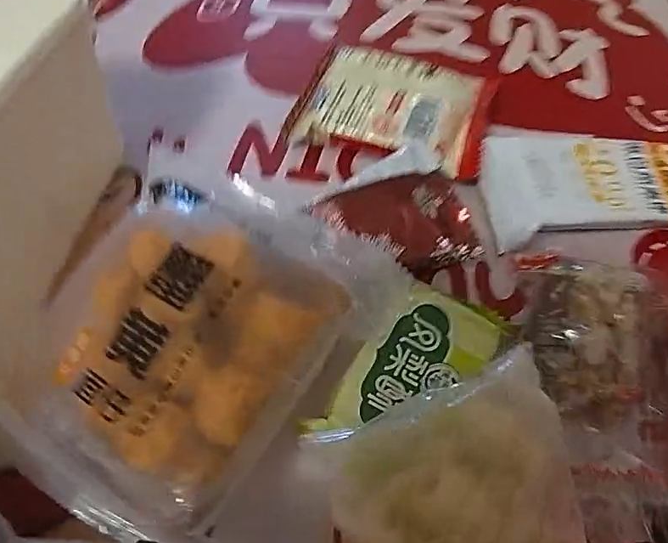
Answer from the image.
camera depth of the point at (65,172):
181 millimetres
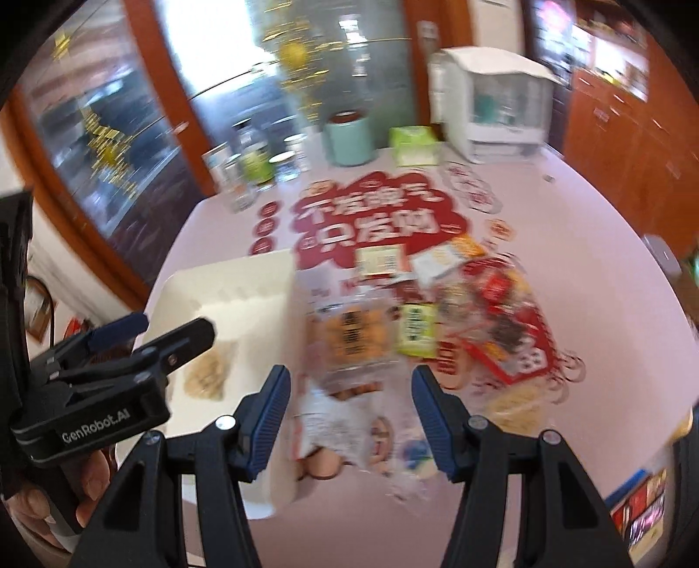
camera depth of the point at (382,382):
301 millimetres
